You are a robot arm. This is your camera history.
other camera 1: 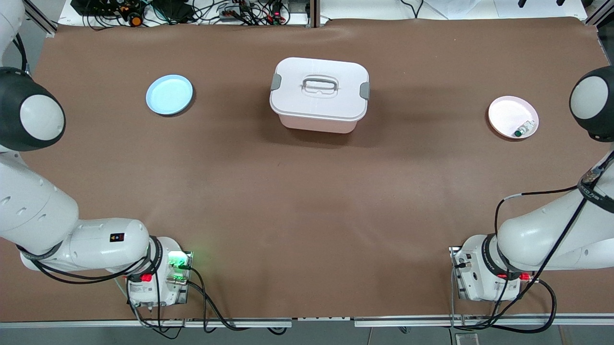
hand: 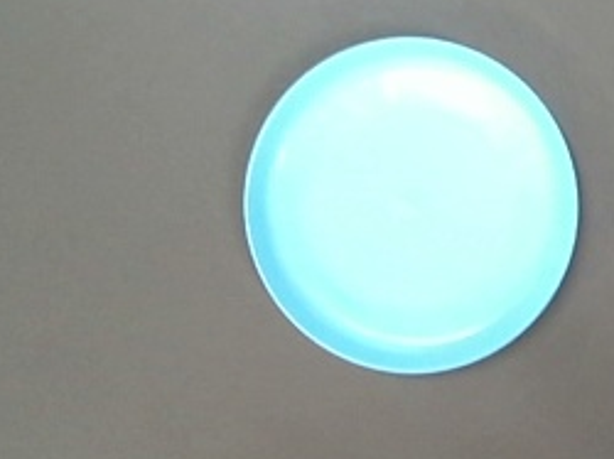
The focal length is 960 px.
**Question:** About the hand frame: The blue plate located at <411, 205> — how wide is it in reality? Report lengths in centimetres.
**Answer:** 19 cm

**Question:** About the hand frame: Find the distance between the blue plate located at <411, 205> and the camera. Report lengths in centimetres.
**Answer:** 54 cm

